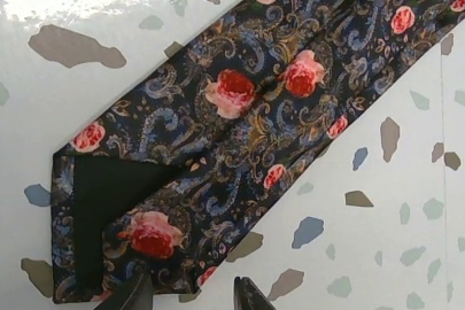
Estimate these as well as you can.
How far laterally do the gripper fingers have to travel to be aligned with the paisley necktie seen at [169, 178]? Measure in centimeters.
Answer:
left 0.9 centimeters
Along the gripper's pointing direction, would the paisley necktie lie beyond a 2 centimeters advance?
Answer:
yep
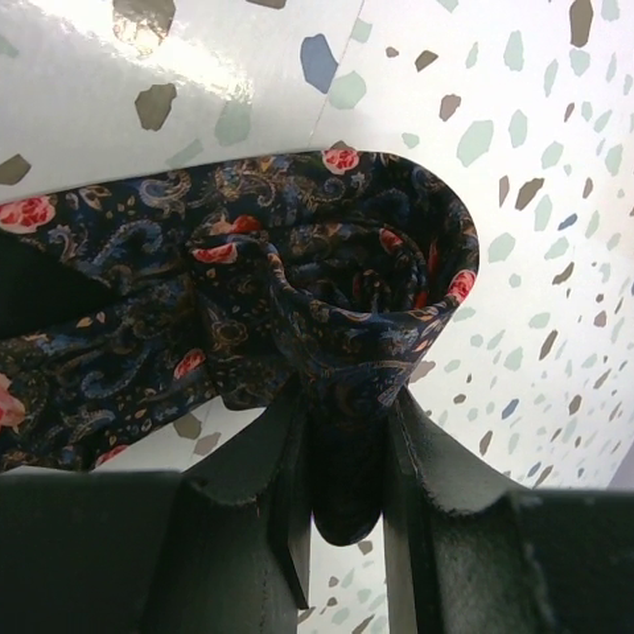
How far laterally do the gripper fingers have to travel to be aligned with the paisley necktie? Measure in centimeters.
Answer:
left 6.5 centimeters
